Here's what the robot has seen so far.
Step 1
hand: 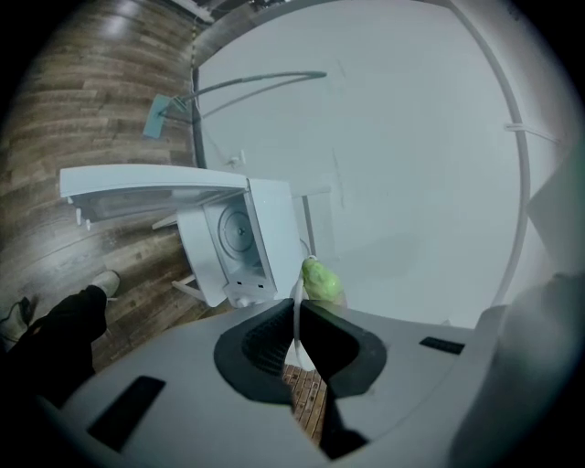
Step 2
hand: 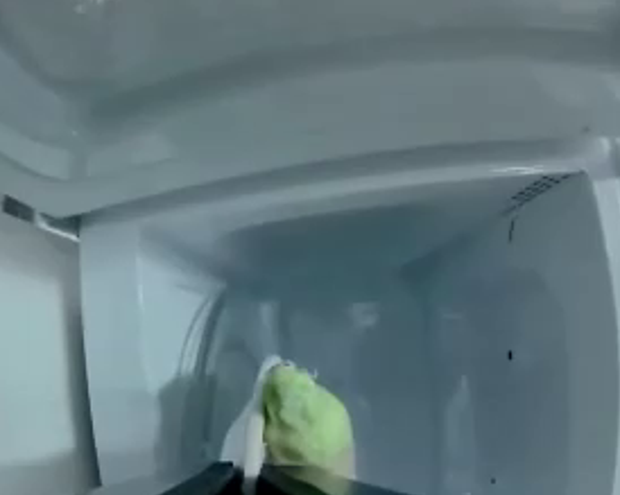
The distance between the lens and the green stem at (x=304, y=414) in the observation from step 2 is 10.5 centimetres.
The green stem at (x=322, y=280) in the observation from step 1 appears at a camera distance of 10.8 centimetres.
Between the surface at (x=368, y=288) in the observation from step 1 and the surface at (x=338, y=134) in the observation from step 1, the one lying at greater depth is the surface at (x=368, y=288) in the observation from step 1.
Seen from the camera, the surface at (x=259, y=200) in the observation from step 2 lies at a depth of 12.0 centimetres.
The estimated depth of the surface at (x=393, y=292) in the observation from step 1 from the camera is 62.1 centimetres.
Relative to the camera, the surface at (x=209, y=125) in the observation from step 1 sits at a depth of 68.0 centimetres.
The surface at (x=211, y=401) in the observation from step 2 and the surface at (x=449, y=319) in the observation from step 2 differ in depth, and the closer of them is the surface at (x=211, y=401) in the observation from step 2.
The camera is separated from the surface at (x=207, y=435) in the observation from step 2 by 15.9 centimetres.
